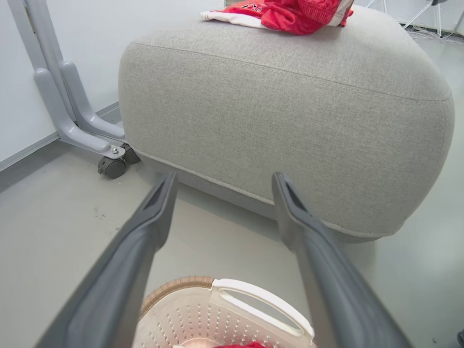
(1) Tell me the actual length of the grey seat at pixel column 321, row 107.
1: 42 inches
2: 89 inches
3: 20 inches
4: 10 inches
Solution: 3
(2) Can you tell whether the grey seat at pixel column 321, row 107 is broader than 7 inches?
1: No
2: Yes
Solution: 2
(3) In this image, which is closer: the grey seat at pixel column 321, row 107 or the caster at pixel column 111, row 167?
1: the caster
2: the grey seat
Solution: 2
